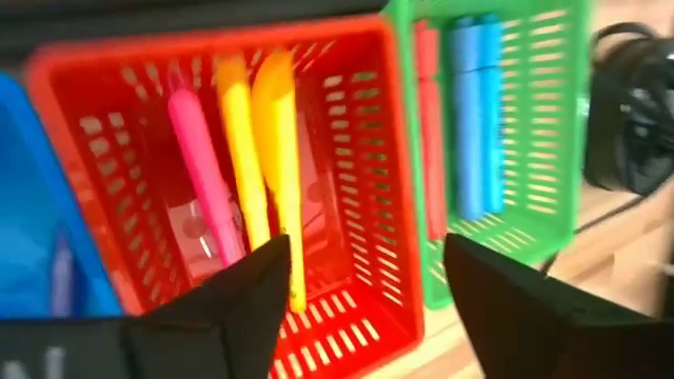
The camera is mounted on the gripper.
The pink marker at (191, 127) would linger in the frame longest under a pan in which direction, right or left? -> Left.
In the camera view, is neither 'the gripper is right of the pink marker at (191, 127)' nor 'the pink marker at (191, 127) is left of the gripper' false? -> Yes.
